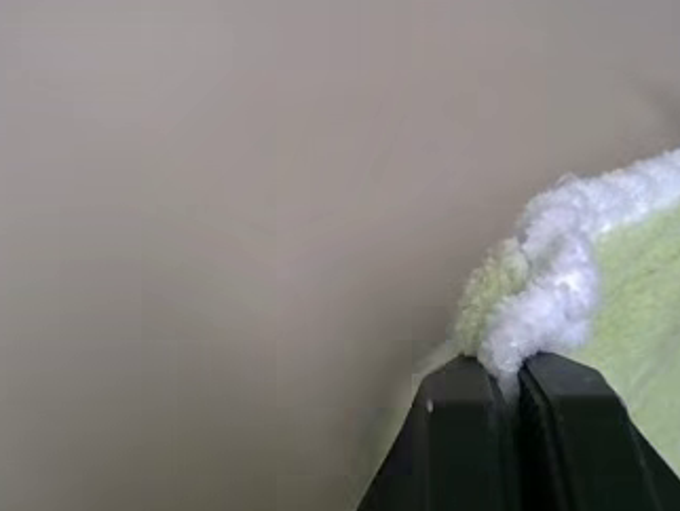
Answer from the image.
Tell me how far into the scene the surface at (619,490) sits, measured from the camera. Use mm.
Approx. 65 millimetres
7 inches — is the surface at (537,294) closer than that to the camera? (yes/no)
Yes
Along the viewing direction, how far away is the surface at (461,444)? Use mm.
Approx. 70 millimetres
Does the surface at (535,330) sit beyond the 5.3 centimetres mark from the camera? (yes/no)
Yes
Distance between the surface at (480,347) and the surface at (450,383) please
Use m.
Approx. 0.008 metres
